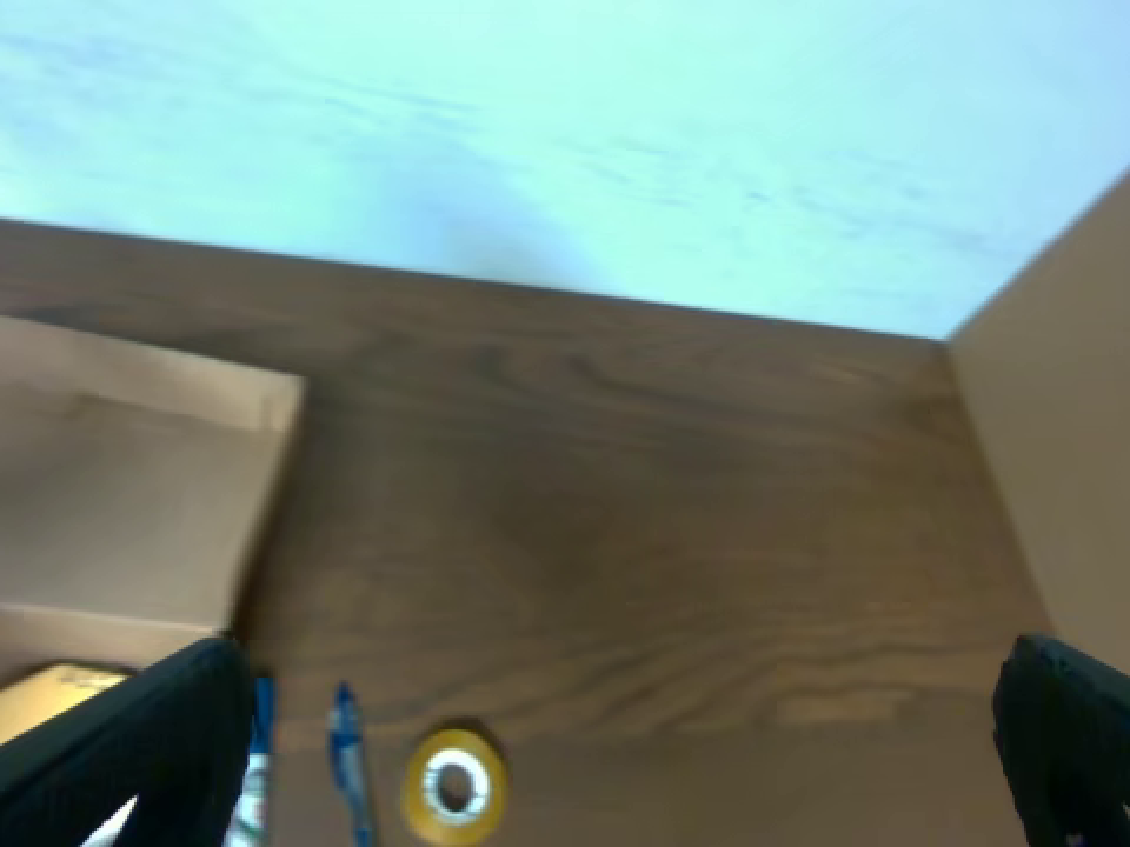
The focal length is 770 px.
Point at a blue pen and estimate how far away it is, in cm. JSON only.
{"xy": [347, 744], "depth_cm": 41.4}
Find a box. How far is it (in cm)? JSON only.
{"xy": [78, 450], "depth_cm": 45.5}
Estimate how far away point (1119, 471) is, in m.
0.578
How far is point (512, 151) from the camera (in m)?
0.523
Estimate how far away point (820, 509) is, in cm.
60.8
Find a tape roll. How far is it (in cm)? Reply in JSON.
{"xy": [446, 749], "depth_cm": 42.1}
